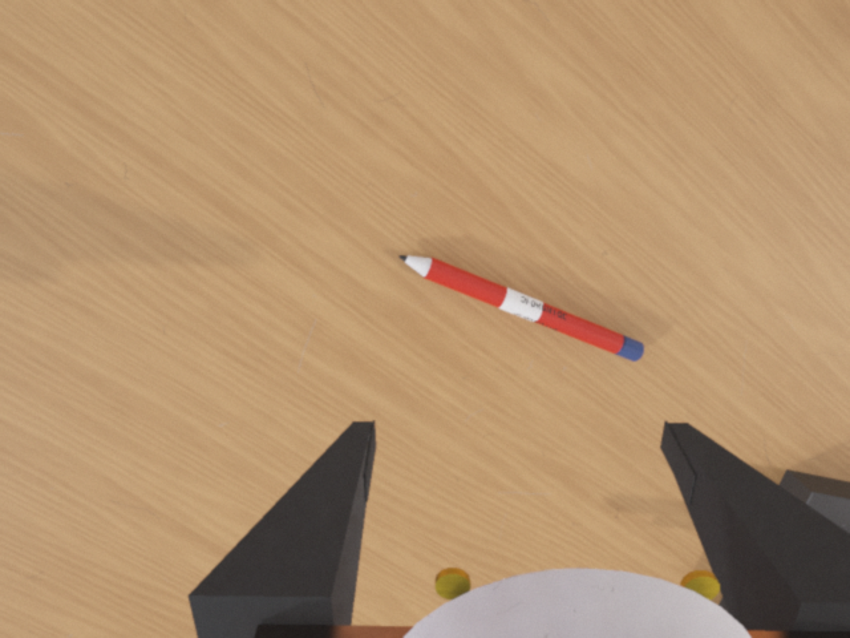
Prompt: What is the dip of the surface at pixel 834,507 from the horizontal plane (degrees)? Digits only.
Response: 0

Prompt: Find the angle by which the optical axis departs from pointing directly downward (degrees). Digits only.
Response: 20

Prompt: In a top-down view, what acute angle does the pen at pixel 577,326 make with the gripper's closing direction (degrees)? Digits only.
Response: 24

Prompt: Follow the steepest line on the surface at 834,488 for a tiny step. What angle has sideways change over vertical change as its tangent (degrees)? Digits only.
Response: 0

